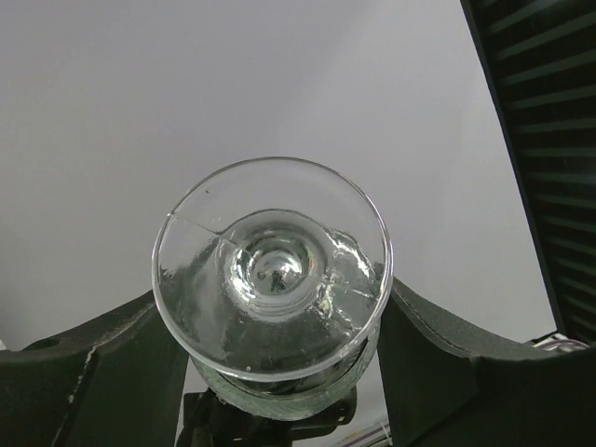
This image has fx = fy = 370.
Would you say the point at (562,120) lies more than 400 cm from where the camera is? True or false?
false
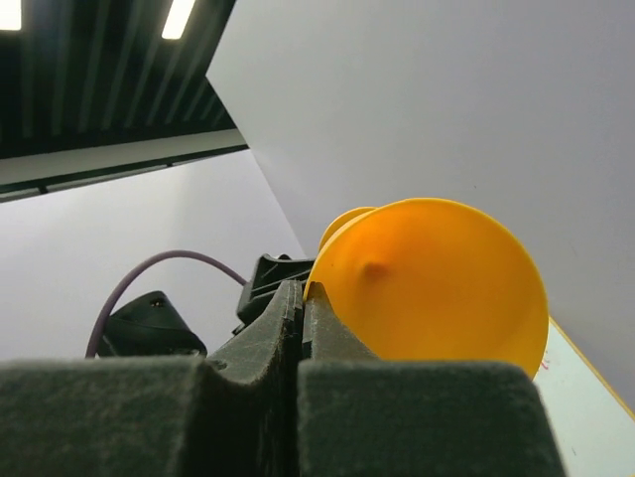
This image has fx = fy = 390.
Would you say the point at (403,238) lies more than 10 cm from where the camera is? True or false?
true
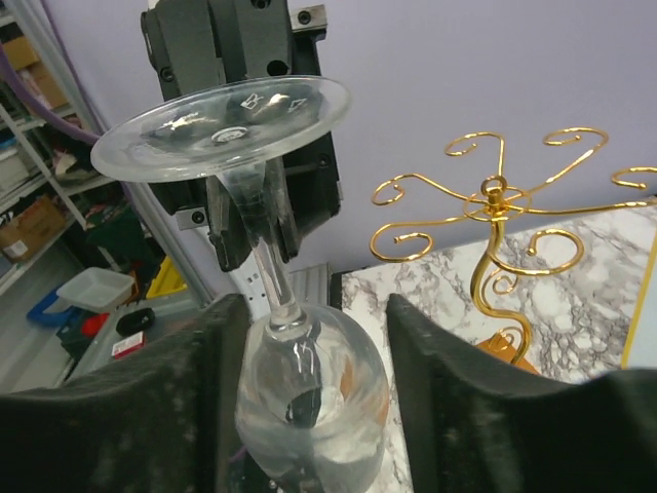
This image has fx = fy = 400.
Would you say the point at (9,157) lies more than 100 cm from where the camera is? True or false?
true
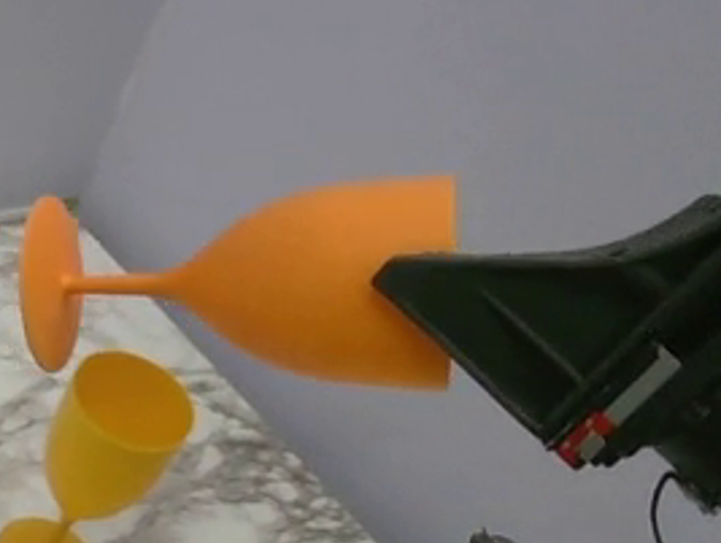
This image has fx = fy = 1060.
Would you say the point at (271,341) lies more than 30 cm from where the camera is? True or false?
true
